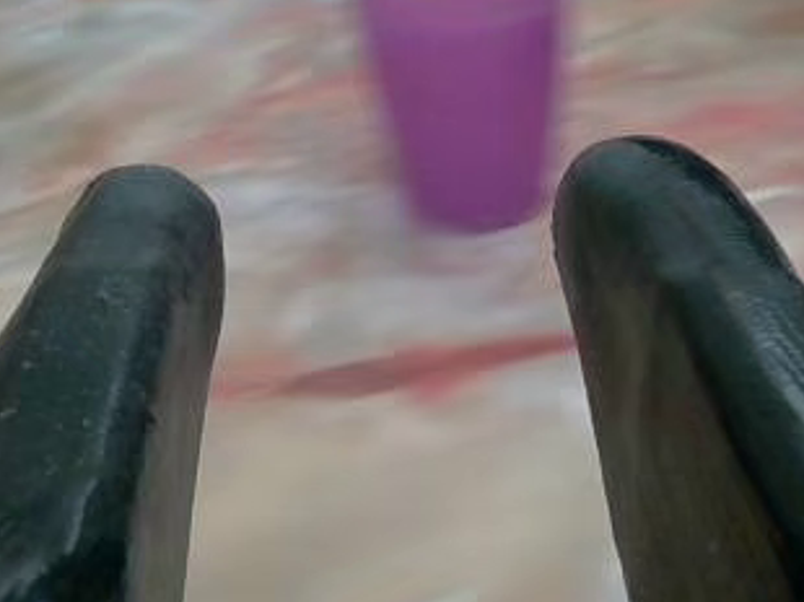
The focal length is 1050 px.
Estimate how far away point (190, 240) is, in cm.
9.3
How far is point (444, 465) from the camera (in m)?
0.268
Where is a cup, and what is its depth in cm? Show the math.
Location: (465, 86)
Opposite edges: (377, 93), (558, 93)
Size in the image = 558 - 377 = 181 px
Physical size: about 6.1 cm
Distance = focal length * physical size / size in the image = 1050 * 6.1 / 181 = 35.4 cm
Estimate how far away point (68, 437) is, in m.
0.062
